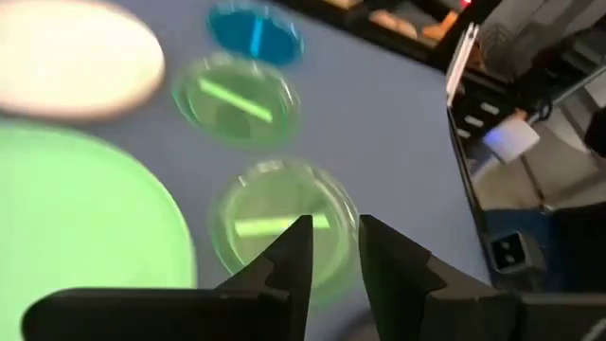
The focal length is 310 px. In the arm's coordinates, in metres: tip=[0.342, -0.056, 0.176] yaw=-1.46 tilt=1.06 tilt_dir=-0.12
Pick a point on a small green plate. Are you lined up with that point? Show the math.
Small green plate: at (276, 223)
Where the gripper would land if it went straight down: (231, 330)
Offset right in the picture ≈ 0.029 m
Offset up in the picture ≈ 0.099 m
Picture right, in the arm's axes = (cos(yaw), sin(yaw)) = (cos(-1.46), sin(-1.46)) = (0.111, -0.994)
Picture up, in the arm's axes = (-sin(yaw), cos(yaw)) = (0.994, 0.111)
Move = offset right × picture right + offset up × picture up = 0.029 × (0.111, -0.994) + 0.099 × (0.994, 0.111) = (0.102, -0.018) m
New position = tip + move = (0.342, -0.056) + (0.102, -0.018) = (0.444, -0.074) m
Length of the move = √(0.102² + (-0.018)²) = 0.104 m
Lined up (within 0.02 m)? 0.104 ≥ 0.02, so no
